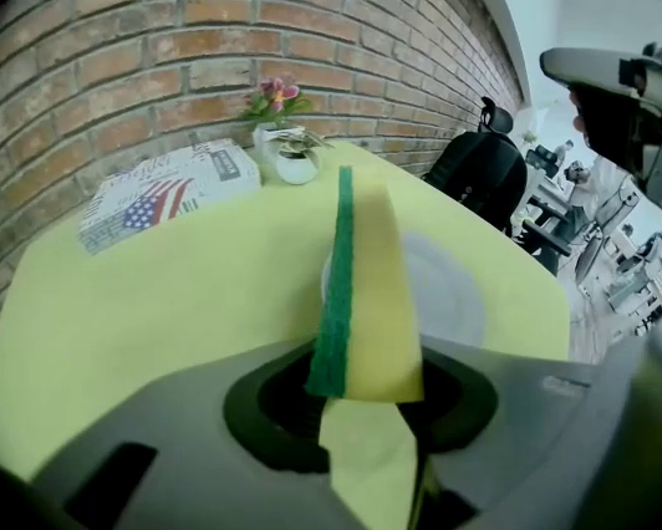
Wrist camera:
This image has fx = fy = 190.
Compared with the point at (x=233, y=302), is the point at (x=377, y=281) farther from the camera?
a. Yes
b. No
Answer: b. No
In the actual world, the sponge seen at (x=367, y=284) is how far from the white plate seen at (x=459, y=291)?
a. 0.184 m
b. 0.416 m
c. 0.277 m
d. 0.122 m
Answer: d. 0.122 m
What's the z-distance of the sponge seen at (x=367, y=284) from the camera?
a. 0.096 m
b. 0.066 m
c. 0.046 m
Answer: a. 0.096 m
